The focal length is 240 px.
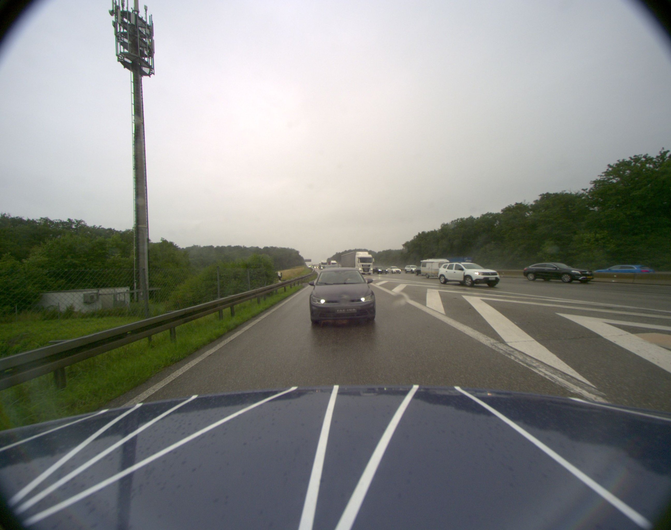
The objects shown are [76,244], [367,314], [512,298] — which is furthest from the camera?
[76,244]

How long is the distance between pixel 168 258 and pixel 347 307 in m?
62.8

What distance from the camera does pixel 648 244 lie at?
47.1 m

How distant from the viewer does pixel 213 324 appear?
24.4ft

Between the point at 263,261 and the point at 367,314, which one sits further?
the point at 263,261

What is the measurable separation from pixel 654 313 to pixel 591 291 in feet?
25.8

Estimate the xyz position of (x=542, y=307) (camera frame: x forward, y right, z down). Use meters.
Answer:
(7.93, 6.94, 1.34)

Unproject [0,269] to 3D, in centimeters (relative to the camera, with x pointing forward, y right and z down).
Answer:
(2460, -3514, 23)

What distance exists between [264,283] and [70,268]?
121 feet

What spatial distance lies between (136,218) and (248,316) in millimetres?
39857

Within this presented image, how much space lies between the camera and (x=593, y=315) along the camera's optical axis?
654cm

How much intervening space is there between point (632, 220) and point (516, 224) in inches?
1030

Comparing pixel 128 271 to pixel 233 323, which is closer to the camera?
pixel 233 323

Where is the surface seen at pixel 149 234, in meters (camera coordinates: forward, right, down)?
(36.87, -29.34, -5.16)

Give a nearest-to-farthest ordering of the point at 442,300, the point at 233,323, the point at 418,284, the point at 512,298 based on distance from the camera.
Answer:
the point at 233,323
the point at 442,300
the point at 512,298
the point at 418,284

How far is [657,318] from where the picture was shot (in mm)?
6076

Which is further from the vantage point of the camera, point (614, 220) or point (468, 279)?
point (614, 220)

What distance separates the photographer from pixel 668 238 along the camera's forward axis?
174 feet

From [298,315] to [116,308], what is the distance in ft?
95.0

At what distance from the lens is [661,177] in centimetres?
4443

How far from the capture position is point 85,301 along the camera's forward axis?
27453mm

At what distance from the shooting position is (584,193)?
55957 millimetres

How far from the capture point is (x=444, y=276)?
673 inches
